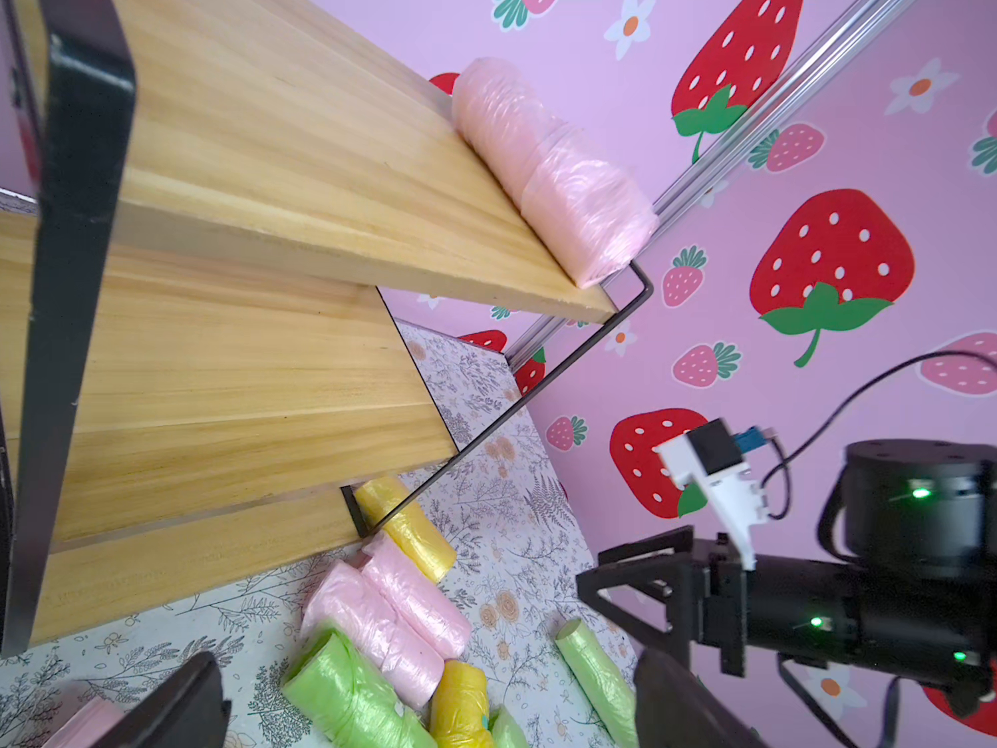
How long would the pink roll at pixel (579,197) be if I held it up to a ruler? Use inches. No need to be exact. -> It measures roughly 6 inches.
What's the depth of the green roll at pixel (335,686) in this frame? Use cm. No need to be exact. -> Around 35 centimetres.
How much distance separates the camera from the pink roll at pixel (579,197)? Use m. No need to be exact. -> That's 0.25 metres.
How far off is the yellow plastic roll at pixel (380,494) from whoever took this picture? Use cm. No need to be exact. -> About 49 centimetres from the camera.
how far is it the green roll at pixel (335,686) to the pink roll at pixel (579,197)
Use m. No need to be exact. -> Close to 0.36 metres.
